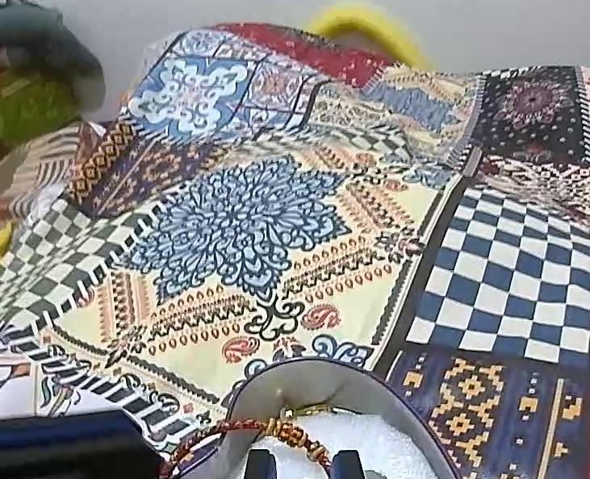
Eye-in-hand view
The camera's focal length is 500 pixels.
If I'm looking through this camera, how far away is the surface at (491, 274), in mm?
233 millimetres
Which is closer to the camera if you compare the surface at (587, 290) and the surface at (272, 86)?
the surface at (587, 290)
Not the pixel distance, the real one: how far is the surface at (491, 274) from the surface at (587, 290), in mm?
51 millimetres
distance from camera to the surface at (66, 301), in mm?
263 millimetres
